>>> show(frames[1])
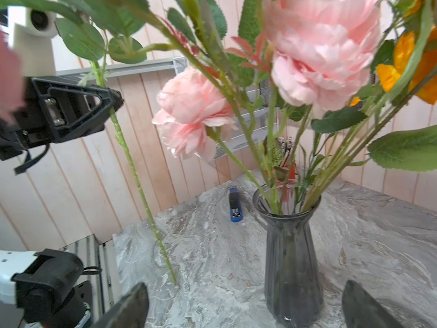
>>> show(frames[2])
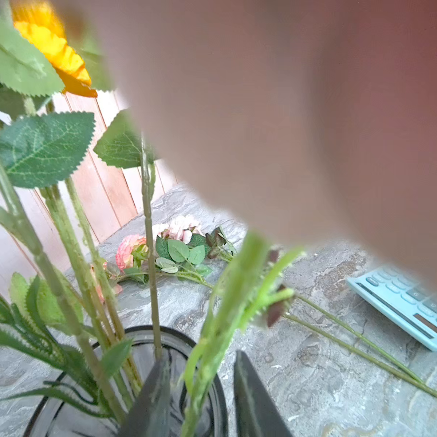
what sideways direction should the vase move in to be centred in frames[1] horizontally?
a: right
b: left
b
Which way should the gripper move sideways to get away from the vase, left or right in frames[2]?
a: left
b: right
b
